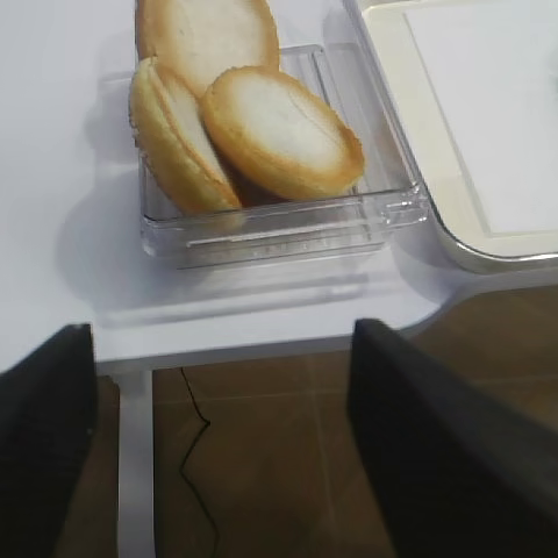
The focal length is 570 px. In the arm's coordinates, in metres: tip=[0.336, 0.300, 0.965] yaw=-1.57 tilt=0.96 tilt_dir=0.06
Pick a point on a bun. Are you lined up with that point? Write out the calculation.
Bun: at (277, 130)
Going straight down, the gripper lands at: (244, 507)
Gap right in the image: about 0.026 m
Gap up in the image: about 0.179 m
Image right, in the arm's axes = (cos(yaw), sin(yaw)) = (cos(-1.57), sin(-1.57)) = (0.001, -1.000)
Image up, in the arm's axes = (-sin(yaw), cos(yaw)) = (1.000, 0.001)
Move = gap right * image right + gap up * image up = 0.026 * (0.001, -1.000) + 0.179 * (1.000, 0.001) = (0.179, -0.026) m
Target = tip + move = (0.336, 0.300) + (0.179, -0.026) = (0.515, 0.274) m
Distance to move = sqrt(0.179^2 + (-0.026)^2) = 0.181 m
Lined up (within 0.02 m)? 0.181 >= 0.02, so no
